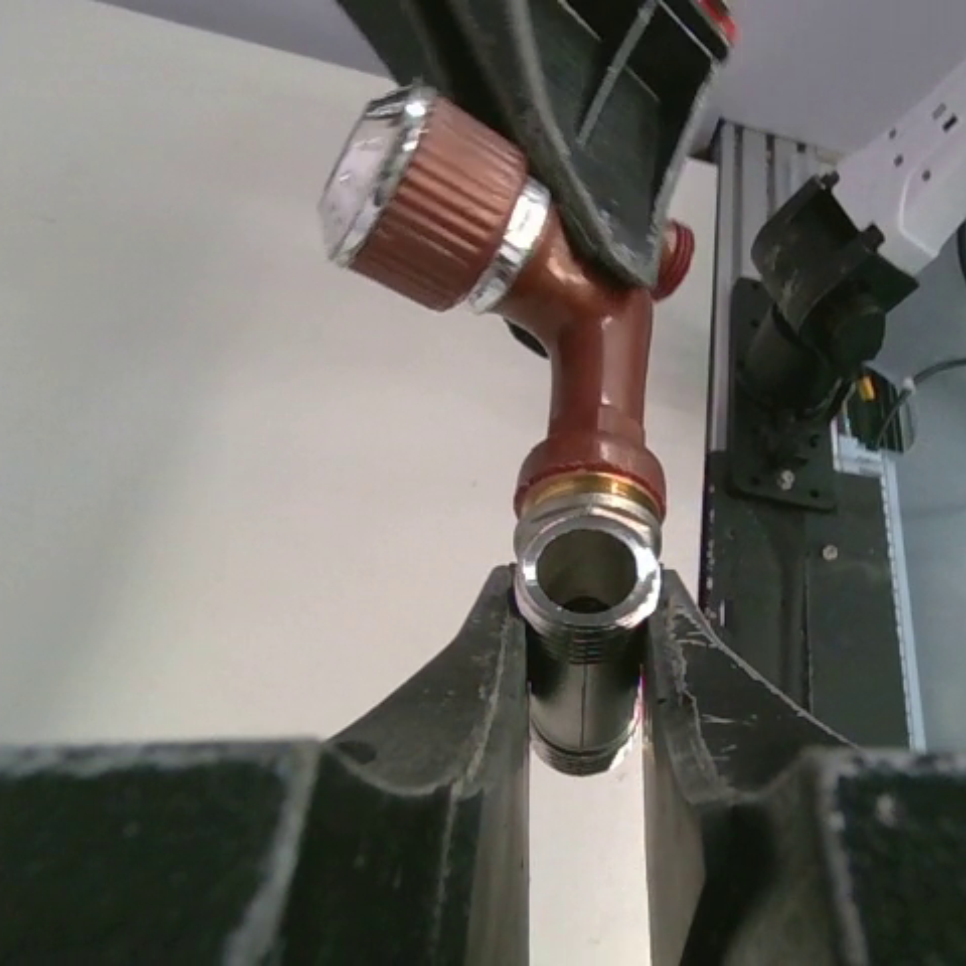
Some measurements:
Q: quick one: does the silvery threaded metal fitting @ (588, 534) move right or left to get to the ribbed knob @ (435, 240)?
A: left
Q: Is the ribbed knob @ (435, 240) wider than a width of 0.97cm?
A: yes
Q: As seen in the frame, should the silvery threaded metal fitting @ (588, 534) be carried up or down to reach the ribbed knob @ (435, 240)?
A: up
